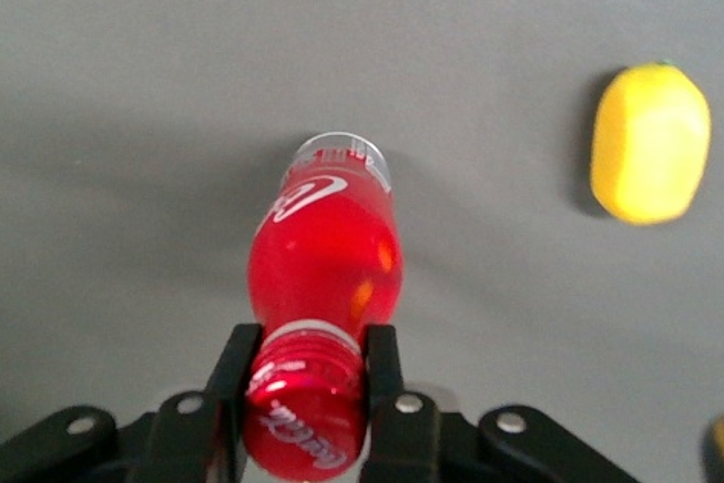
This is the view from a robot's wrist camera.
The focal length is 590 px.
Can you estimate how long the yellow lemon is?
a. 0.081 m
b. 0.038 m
a

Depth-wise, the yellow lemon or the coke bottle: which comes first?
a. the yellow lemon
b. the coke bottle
b

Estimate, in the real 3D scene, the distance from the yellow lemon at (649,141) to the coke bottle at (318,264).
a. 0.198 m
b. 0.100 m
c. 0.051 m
a

